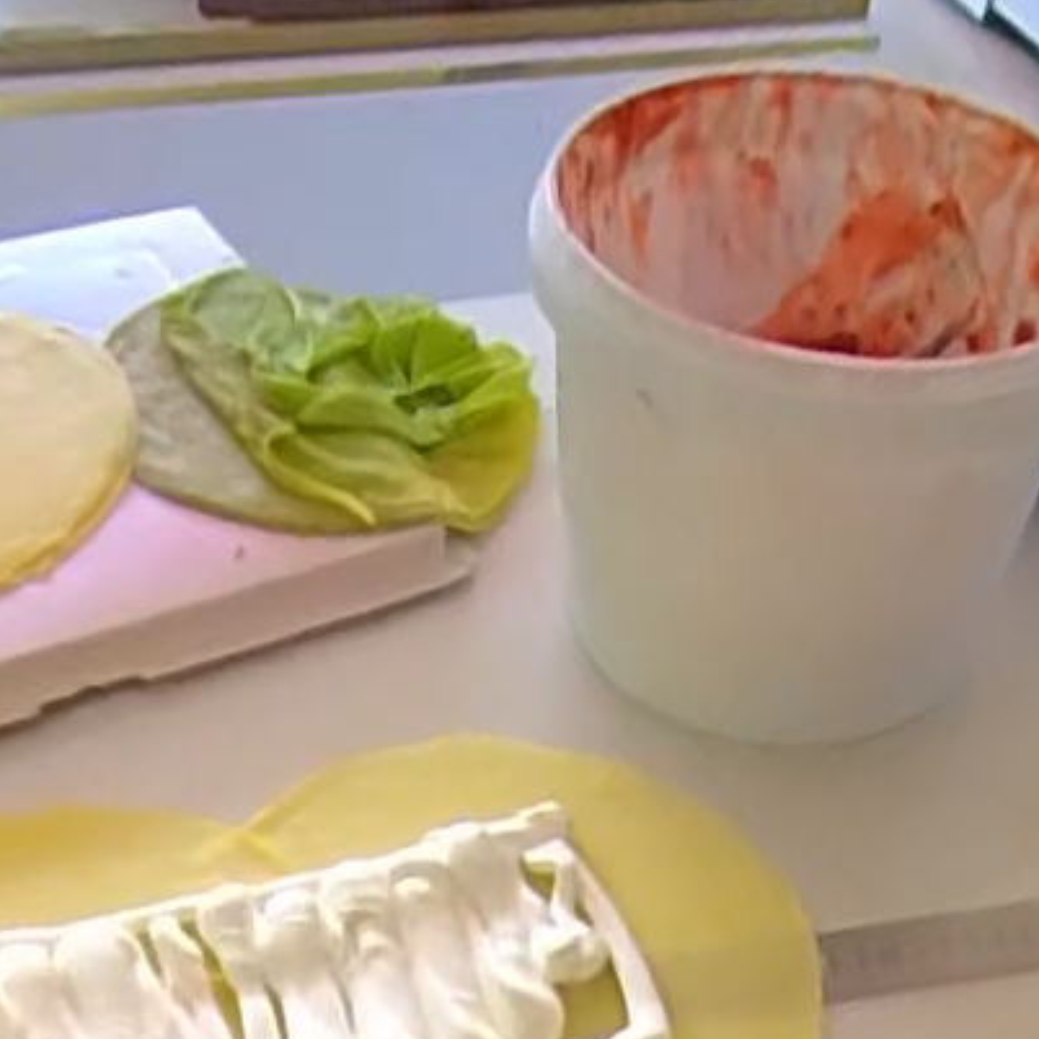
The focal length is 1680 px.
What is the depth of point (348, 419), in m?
0.731
